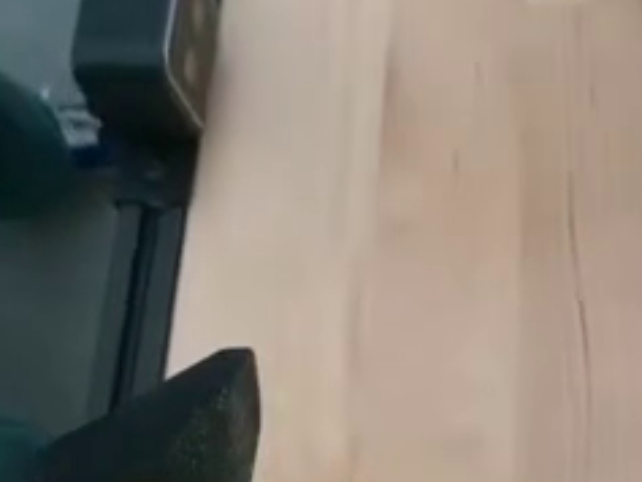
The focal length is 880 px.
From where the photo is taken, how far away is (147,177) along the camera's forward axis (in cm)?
27.9

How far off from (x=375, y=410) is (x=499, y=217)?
2.82 inches

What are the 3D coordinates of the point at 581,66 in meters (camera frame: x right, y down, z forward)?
(0.089, -0.060, 0.290)

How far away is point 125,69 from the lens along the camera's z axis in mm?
238

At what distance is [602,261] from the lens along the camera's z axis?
0.885ft

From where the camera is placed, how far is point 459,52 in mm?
293

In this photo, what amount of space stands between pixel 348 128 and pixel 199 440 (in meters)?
0.206

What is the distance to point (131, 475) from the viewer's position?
7.6 centimetres

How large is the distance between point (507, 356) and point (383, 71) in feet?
0.334

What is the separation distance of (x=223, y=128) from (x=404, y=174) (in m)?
0.059

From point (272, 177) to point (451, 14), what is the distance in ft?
0.274

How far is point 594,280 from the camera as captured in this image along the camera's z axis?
268 mm

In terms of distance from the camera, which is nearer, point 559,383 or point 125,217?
point 559,383

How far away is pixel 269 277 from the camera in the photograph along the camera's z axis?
27.3cm

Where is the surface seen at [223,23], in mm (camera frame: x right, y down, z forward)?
(-31, -72, 300)

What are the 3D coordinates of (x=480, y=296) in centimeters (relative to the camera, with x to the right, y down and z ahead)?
(5.0, 1.7, 26.8)

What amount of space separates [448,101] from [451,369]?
89 millimetres

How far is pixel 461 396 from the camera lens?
0.850ft

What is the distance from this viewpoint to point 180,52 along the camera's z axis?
0.246 meters
